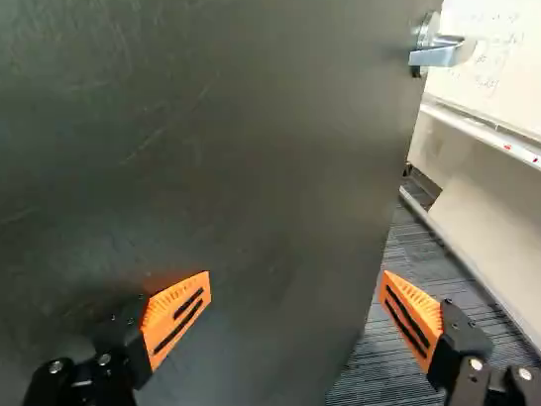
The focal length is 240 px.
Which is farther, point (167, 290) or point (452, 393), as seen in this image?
point (167, 290)

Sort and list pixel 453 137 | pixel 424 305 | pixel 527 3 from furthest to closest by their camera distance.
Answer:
pixel 453 137
pixel 527 3
pixel 424 305

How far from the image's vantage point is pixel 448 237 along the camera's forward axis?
1212mm

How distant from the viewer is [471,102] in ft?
3.105

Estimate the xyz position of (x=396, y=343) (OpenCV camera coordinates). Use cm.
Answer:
(51.4, 57.1, 87.3)

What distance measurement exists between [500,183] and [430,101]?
53.0cm

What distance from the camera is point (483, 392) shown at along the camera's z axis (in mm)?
78

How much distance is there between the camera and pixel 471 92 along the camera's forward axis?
945 mm

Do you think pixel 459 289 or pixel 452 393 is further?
pixel 459 289

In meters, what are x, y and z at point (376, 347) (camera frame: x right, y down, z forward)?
(0.426, 0.583, 0.872)

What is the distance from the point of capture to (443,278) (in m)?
1.085

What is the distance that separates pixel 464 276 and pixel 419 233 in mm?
348

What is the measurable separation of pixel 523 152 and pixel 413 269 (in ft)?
2.259

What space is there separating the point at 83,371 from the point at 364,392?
0.977 m

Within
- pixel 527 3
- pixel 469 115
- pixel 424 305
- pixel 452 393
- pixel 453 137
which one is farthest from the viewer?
pixel 453 137

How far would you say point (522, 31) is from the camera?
2.352ft

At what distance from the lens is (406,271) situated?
1151 mm

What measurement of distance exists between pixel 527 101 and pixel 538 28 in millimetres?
207

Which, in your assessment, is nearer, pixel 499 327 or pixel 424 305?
pixel 424 305

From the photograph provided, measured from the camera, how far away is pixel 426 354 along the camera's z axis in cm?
10.8

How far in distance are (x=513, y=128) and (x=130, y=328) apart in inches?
45.54

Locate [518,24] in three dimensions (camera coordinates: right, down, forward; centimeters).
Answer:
(80.4, -58.3, 72.8)

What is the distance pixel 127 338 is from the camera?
0.114 meters
